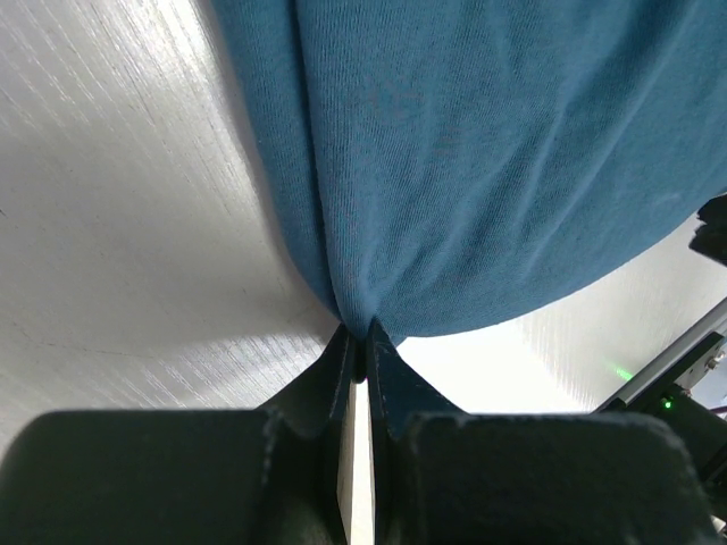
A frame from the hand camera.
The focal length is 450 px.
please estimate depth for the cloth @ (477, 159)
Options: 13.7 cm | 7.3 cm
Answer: 13.7 cm
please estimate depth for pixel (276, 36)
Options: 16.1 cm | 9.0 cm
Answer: 9.0 cm
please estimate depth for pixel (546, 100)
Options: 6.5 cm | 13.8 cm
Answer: 13.8 cm
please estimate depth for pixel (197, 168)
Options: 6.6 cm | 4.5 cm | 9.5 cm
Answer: 9.5 cm
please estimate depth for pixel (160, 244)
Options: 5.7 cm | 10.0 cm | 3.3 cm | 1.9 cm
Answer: 10.0 cm
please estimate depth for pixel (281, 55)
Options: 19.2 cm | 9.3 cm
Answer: 9.3 cm
